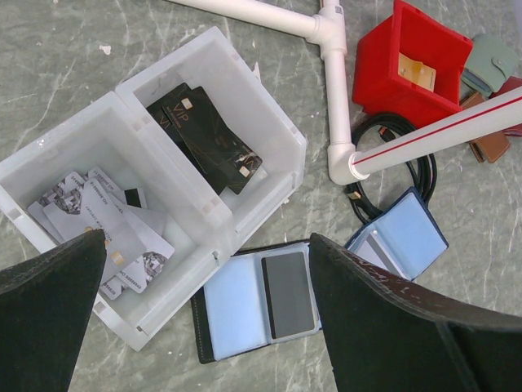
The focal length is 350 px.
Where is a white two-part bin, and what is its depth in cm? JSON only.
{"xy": [112, 138], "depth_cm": 33.3}
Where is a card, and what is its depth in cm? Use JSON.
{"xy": [87, 211], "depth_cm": 32.1}
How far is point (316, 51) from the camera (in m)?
0.48
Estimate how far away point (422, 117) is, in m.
0.48
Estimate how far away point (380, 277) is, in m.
0.10
